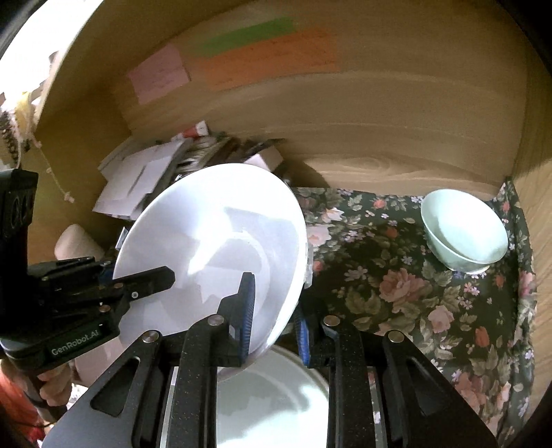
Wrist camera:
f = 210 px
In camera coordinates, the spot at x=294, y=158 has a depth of 34 cm.
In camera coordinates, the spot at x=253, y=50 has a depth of 22 cm.
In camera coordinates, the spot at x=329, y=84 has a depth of 23 cm.
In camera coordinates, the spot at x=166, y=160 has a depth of 27 cm.
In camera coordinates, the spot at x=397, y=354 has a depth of 5 cm.
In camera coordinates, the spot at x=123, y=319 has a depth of 11 cm.
